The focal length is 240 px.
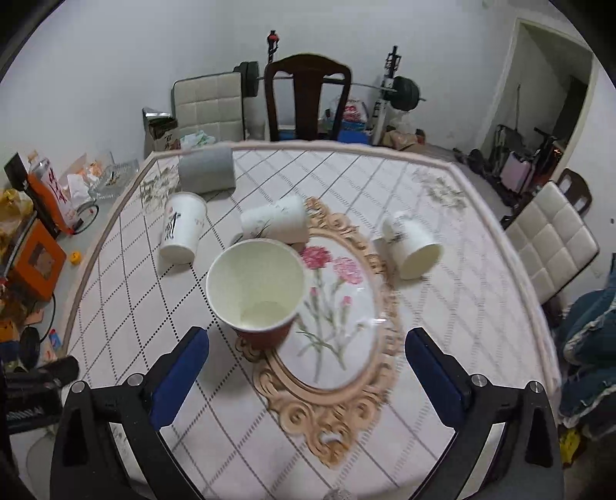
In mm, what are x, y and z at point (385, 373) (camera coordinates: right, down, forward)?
(97, 137, 255)

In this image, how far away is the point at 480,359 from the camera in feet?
0.859

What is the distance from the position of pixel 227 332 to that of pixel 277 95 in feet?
7.246

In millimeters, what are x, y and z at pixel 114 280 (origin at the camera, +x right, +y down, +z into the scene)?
(-316, 31, 297)

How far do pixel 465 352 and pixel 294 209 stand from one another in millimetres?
322

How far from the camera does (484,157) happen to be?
2217 millimetres

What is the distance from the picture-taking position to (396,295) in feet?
1.055

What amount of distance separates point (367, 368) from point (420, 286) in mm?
155

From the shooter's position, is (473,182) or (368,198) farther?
(473,182)

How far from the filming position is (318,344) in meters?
0.275

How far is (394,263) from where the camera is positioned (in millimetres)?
356

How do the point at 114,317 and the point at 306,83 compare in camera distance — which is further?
the point at 306,83

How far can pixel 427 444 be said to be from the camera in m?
0.196

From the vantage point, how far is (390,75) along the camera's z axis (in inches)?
57.13

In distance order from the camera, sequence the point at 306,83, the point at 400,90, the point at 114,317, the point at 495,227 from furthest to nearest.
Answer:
1. the point at 400,90
2. the point at 306,83
3. the point at 495,227
4. the point at 114,317

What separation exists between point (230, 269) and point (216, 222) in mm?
195

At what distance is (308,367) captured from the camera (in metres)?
0.257
